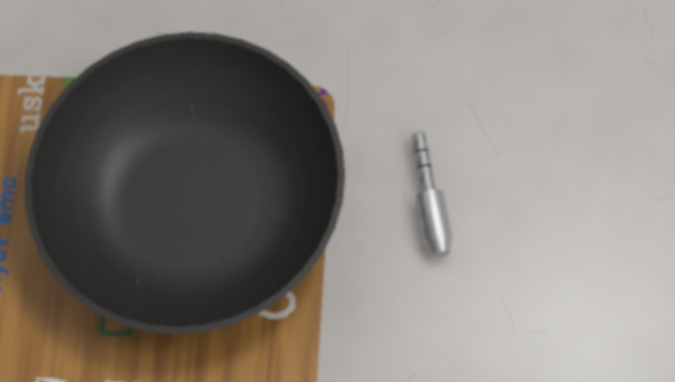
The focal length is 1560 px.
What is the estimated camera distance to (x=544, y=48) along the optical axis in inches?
28.35

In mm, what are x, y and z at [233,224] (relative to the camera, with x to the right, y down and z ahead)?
(-46, 15, 690)

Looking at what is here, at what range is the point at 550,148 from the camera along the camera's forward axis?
703mm

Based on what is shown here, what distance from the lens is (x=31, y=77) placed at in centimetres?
72.4

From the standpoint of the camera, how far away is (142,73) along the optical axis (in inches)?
27.48

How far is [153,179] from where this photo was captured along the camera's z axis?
2.295 feet

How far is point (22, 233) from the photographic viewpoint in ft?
2.288

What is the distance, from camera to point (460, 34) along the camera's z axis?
0.724 m

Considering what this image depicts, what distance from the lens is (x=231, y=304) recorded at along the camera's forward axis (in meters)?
0.663

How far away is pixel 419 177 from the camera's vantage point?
692mm

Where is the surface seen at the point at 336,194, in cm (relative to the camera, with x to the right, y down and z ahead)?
(0.0, 0.2, 66.1)
